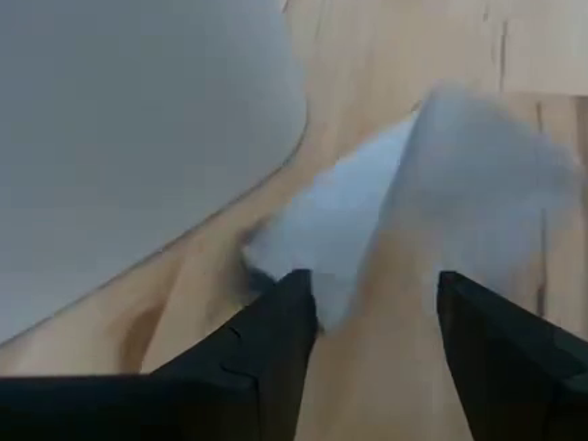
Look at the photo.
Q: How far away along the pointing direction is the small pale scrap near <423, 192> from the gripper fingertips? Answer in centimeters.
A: 4.1 centimeters
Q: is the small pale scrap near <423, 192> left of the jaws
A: nope
